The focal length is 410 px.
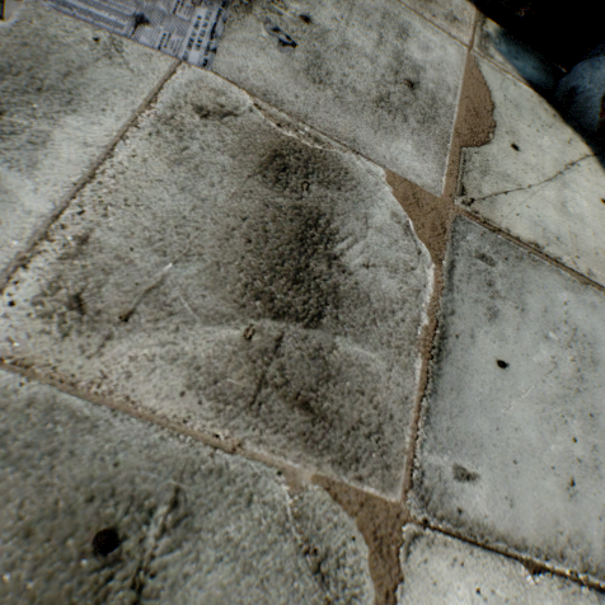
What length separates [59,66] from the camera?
2108 mm

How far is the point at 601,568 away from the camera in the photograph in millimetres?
2144

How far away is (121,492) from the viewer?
154 centimetres

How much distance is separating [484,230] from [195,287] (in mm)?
2051

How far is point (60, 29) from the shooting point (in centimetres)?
220

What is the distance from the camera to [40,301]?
168 cm

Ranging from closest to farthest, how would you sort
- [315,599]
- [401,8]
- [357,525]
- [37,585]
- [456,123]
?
[37,585] < [315,599] < [357,525] < [456,123] < [401,8]

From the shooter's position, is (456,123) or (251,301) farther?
(456,123)

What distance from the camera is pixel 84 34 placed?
2.24m

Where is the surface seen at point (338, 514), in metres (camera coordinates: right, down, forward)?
(0.16, 0.92, 1.78)

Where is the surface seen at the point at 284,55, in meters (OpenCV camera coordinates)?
(-0.12, -1.70, 2.76)

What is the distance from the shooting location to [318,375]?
6.51 feet

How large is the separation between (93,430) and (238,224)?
1.15 m

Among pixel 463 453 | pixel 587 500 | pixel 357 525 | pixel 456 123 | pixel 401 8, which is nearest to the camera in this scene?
pixel 357 525

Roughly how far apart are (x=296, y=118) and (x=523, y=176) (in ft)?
6.42

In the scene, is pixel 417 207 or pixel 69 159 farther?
pixel 417 207

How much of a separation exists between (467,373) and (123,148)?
2.21 m

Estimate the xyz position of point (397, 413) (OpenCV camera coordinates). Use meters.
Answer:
(0.48, 0.56, 2.06)

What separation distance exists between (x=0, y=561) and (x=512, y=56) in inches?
206

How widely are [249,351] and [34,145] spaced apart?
139 centimetres

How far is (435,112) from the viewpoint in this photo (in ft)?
10.3

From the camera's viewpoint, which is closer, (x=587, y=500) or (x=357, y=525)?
(x=357, y=525)

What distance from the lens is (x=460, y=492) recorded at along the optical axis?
202 centimetres
